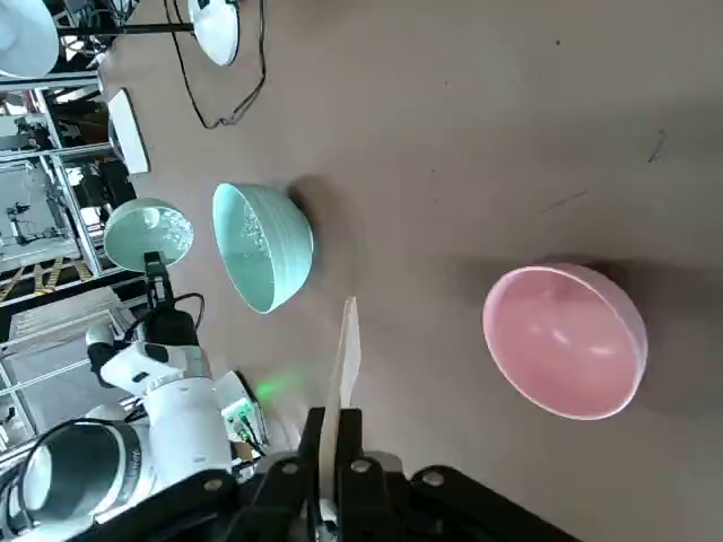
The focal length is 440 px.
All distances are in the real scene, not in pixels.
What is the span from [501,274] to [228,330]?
966 millimetres

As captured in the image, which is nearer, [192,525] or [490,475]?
[192,525]

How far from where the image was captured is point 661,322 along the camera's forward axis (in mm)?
306

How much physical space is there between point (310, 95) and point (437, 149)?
221mm

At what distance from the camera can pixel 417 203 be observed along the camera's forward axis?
46.2cm

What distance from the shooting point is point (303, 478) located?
10.5 cm

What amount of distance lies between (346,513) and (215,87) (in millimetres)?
815

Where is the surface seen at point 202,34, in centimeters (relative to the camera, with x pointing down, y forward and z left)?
(-36.4, 66.2, 24.4)

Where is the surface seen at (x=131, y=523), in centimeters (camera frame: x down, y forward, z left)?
(5.1, 8.9, 4.7)

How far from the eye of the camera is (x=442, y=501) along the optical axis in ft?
0.306

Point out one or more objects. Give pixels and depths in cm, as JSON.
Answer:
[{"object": "flat beige spoon", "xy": [349, 359], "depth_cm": 19.0}]

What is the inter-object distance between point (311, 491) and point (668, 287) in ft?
0.960

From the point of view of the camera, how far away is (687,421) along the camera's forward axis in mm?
314

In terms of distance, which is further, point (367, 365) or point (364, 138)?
point (367, 365)

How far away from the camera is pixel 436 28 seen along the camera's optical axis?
375 mm

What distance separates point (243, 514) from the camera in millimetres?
85

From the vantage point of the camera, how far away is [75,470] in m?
0.429

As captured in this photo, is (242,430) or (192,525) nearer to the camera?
(192,525)
